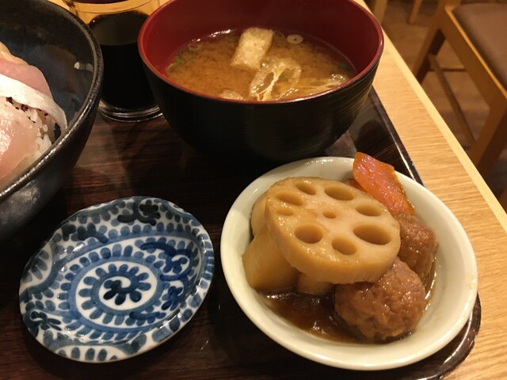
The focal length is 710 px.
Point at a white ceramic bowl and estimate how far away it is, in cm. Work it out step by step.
Pixel: (360, 355)
Edge pixels: (220, 245), (472, 305)
Size in pixels = √((472 − 220)² + (305 − 245)²) = 259 px
True size ≈ 12.0 cm
Distance from the camera = focal length × true size ÷ size in pixels = 710 × 12.0 ÷ 259 = 32.9 cm
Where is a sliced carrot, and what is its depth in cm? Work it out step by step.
Pixel: (381, 183)
Edge pixels: (355, 156), (412, 214)
Size in pixels = √((412 − 355)² + (214 − 156)²) = 81 px
True size ≈ 4.2 cm
Distance from the camera = focal length × true size ÷ size in pixels = 710 × 4.2 ÷ 81 = 36.8 cm
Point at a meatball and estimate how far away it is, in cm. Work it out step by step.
Pixel: (383, 304)
Edge pixels: (338, 316), (425, 292)
Size in pixels = √((425 − 338)² + (316 − 292)²) = 90 px
True size ≈ 3.9 cm
Distance from the camera = focal length × true size ÷ size in pixels = 710 × 3.9 ÷ 90 = 30.8 cm
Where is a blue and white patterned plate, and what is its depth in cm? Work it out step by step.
Pixel: (117, 280)
Edge pixels: (27, 324), (207, 234)
Size in pixels = √((207 − 27)² + (324 − 234)²) = 201 px
True size ≈ 10.1 cm
Distance from the camera = focal length × true size ÷ size in pixels = 710 × 10.1 ÷ 201 = 35.7 cm
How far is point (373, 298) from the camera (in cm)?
31.0
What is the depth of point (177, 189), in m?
0.405
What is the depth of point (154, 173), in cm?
41.4
